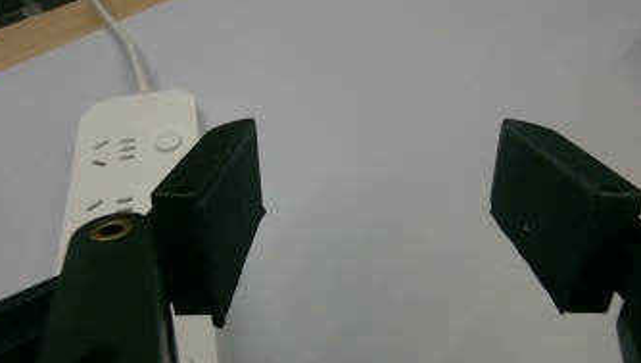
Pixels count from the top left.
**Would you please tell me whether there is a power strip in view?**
Yes, there is.

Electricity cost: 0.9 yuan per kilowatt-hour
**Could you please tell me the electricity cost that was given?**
The electricity cost given is 0.9 yuan per kilowatt-hour.

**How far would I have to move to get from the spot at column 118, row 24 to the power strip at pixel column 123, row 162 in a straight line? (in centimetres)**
19.7

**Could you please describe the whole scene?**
The two dark jaws of a gripper are held open over a pale, mostly bare surface. A white power strip lies on the left, partly hidden by the gripper, with its cable running up toward the top edge. A light wood-coloured band crosses the top left corner.

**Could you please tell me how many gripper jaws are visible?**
Two jaws.

